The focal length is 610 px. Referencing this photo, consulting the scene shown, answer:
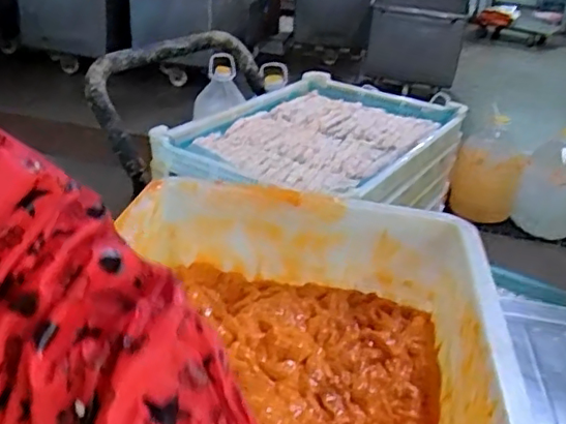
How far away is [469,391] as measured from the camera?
1.704ft

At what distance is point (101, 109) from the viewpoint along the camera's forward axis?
43.17 inches

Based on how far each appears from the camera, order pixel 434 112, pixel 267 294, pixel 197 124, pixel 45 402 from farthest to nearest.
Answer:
pixel 434 112 → pixel 197 124 → pixel 267 294 → pixel 45 402

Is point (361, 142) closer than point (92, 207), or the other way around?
point (92, 207)

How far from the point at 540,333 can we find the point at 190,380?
64.7 centimetres

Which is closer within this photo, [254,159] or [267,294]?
[267,294]

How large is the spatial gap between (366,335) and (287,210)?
0.559 ft

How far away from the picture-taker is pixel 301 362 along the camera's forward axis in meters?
0.64

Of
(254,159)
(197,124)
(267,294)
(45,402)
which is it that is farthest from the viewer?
(197,124)

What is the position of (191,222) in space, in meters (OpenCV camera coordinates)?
(-0.111, 0.013, 0.738)

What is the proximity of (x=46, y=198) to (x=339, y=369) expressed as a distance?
407mm

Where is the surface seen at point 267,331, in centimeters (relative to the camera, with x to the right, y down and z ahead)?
(-1.7, 12.9, 65.7)

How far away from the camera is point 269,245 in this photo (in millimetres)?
739

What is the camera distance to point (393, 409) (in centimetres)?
60.5

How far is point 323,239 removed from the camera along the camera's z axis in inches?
28.70

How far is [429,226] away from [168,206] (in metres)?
0.31

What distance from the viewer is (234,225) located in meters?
0.73

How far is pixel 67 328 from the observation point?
28.3 centimetres

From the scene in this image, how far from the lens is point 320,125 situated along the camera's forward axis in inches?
48.70

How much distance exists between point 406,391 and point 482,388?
0.471 feet

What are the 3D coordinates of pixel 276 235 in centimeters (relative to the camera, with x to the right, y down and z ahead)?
(-0.8, 2.8, 73.5)

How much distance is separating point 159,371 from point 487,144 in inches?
106.37

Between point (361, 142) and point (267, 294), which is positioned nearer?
point (267, 294)
